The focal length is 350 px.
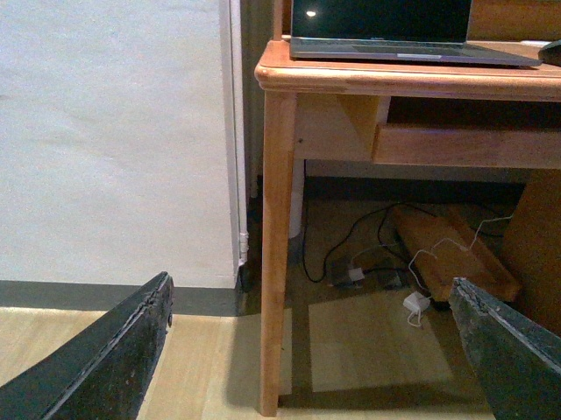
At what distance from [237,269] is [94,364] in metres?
0.94

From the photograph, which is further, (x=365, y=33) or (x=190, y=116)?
(x=190, y=116)

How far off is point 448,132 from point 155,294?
39.6 centimetres

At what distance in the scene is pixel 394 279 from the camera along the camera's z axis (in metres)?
1.17

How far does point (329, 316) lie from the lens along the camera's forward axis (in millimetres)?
1037

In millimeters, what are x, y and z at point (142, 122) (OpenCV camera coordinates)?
(-283, -190, 717)

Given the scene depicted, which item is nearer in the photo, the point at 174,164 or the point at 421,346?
the point at 174,164

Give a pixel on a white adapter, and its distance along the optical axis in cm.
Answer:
(412,303), 106.1 cm

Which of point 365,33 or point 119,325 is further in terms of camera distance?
point 365,33

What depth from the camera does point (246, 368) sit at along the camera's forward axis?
0.88 m

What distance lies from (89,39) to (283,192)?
482mm

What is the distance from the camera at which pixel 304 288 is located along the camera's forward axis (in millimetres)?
1140

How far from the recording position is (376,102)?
1.347 ft

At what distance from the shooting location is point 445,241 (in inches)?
48.51

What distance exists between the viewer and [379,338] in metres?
0.97

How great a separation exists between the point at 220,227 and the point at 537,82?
66.8 cm

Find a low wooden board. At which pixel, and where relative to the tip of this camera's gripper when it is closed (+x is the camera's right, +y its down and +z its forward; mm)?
(447, 258), offset (542, 122, 1043)

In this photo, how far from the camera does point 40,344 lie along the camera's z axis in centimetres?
92.3

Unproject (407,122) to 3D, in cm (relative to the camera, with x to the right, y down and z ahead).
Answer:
(14.7, -10.6, 40.3)
